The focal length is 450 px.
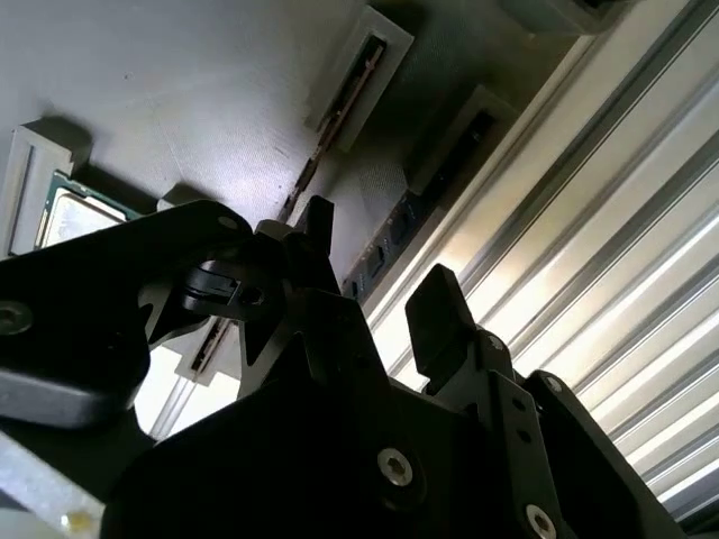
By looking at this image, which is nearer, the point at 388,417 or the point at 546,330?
the point at 388,417

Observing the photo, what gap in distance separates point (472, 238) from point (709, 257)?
0.309ft

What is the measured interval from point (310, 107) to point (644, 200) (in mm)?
125

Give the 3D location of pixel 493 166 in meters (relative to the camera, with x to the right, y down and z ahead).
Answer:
(0.048, -0.036, 0.158)

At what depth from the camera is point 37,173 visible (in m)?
0.147

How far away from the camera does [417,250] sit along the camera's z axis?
17.0 cm

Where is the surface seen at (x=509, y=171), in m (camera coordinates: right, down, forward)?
(0.054, -0.035, 0.158)

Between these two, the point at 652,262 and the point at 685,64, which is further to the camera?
the point at 652,262

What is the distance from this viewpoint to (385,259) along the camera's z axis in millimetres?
151

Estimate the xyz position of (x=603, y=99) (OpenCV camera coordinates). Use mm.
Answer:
(81, -56, 145)

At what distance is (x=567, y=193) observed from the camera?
162 mm

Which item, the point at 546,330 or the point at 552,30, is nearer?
the point at 552,30

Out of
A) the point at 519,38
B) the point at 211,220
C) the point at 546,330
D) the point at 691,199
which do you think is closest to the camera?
the point at 211,220

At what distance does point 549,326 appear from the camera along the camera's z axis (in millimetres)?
191

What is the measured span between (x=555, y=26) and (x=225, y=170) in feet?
0.357

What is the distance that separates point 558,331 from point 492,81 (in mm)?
111

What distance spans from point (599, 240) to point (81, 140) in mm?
191

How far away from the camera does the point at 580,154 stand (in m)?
0.154

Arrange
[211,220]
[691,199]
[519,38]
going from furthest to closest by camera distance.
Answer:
1. [691,199]
2. [519,38]
3. [211,220]

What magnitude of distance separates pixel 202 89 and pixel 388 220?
0.075m

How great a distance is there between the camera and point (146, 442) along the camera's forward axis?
0.066 metres

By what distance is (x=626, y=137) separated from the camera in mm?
151

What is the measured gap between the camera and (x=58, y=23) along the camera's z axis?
0.133 metres
